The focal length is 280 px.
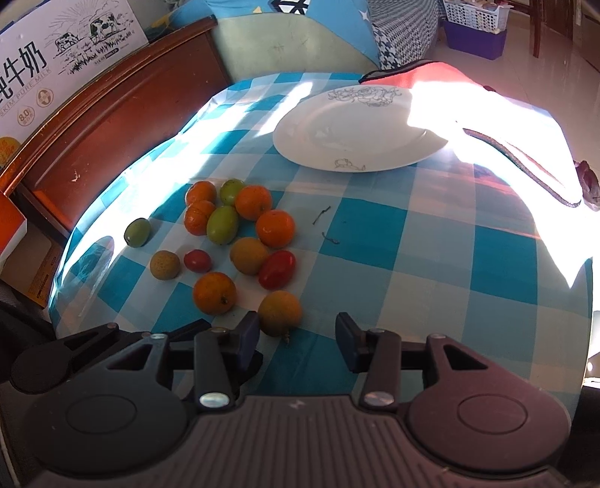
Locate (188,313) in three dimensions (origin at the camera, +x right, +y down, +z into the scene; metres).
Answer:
(-0.086, 0.049, 0.209)

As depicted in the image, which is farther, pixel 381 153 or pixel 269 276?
pixel 381 153

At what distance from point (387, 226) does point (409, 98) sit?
206mm

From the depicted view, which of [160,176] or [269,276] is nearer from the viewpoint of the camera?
[269,276]

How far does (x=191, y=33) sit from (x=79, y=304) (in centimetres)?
48.5

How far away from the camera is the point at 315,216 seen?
0.744 ft

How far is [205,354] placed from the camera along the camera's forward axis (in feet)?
0.254

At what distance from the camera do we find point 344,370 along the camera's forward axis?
0.156 meters

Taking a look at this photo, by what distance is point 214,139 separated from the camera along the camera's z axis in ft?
1.222

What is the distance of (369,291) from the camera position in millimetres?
180

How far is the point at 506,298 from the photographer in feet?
0.484

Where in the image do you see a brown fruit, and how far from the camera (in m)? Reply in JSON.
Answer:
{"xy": [279, 312], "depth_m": 0.165}

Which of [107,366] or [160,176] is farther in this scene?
[160,176]

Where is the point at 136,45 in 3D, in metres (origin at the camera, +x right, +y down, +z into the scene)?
(-0.289, -0.375, 0.339)

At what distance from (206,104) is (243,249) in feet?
1.383

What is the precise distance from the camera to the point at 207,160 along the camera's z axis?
335 millimetres

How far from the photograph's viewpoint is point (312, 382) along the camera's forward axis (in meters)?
0.157

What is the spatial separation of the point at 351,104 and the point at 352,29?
172 mm
